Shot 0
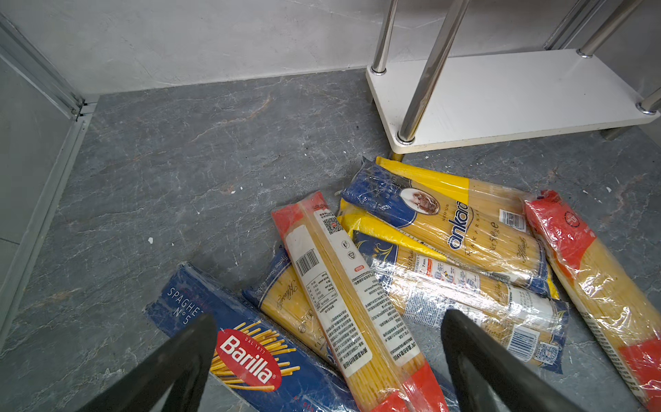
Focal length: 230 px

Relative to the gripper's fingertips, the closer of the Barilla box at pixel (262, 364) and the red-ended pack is the red-ended pack.
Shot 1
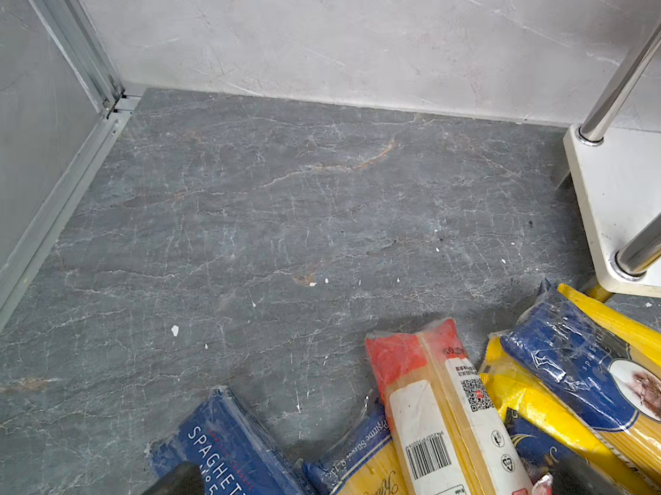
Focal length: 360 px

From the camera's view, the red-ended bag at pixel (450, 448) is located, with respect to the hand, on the right.
